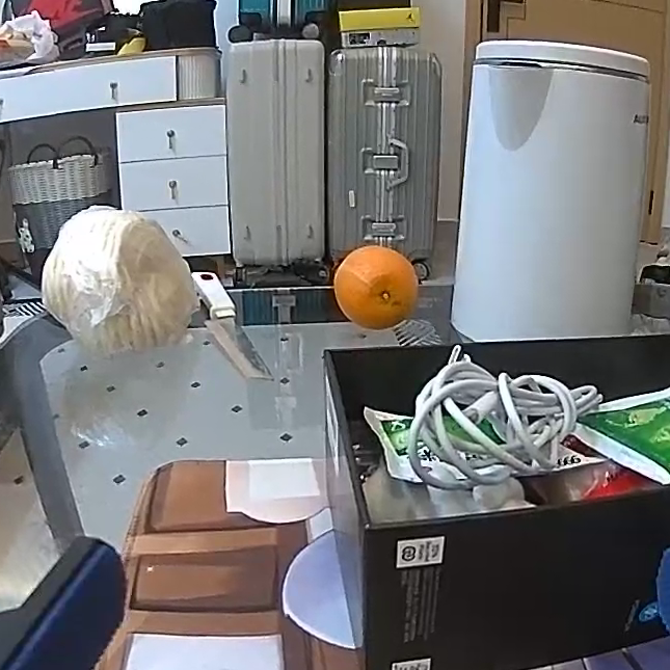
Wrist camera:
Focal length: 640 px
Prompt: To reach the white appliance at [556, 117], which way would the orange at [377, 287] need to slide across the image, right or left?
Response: right

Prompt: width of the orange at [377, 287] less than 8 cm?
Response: yes

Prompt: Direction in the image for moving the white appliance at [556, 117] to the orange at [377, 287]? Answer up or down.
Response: down

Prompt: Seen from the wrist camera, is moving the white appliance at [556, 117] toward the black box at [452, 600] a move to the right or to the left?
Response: left

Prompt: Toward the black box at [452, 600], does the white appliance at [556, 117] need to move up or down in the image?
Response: down

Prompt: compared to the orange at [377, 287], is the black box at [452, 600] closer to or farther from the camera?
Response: closer

